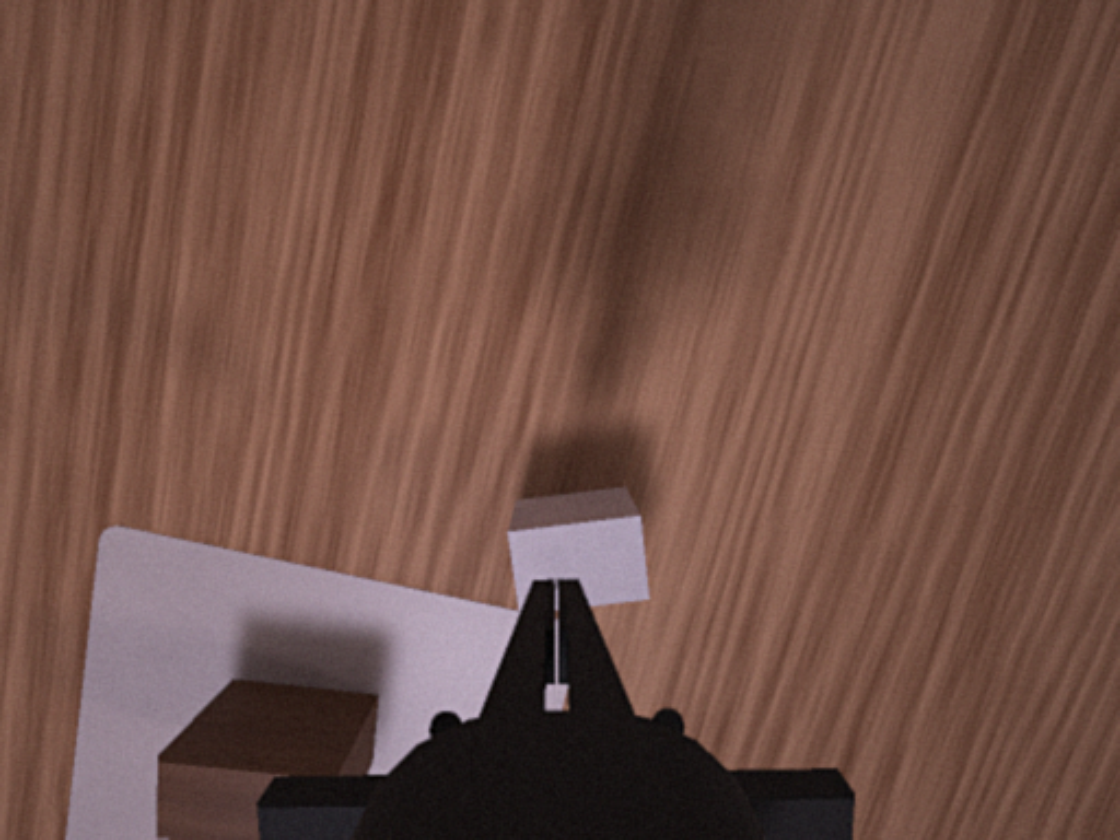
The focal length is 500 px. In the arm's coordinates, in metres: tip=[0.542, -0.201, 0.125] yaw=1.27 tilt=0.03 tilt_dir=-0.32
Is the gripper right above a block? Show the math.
Block: pixel (580, 545)
Going straight down, the gripper lands at: (555, 554)
Gap right in the picture: about 0.010 m
Gap up in the picture: about 0.003 m
Picture right, in the arm's axes = (cos(yaw), sin(yaw)) = (cos(1.27), sin(1.27)) = (0.296, 0.955)
Picture up, in the arm's axes = (-sin(yaw), cos(yaw)) = (-0.955, 0.296)
Move = gap right * picture right + gap up * picture up = 0.010 * (0.296, 0.955) + 0.003 * (-0.955, 0.296) = (0.000, 0.010) m
Target = tip + move = (0.542, -0.201) + (0.000, 0.010) = (0.542, -0.191) m
Distance to move = sqrt(0.000^2 + 0.010^2) = 0.010 m
Lined up (within 0.02 m)? 0.010 < 0.02, so yes
